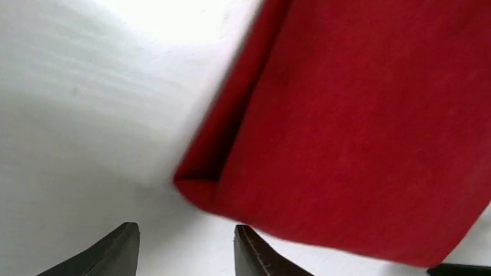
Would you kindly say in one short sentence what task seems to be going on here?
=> The gripper seems to be handling or folding a piece of cloth.
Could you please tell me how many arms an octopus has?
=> An octopus has eight arms.
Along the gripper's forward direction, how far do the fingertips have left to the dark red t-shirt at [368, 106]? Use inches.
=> 2.1 inches
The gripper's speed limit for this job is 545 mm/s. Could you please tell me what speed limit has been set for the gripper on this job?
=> The gripper's speed limit is 545 mm/s.
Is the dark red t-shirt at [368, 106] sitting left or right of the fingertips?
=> right
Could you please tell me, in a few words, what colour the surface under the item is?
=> Pale grey or off-white
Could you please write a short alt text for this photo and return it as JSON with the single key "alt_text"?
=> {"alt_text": "Folded red fabric on a pale surface, with dark gripper fingers at the bottom edge"}
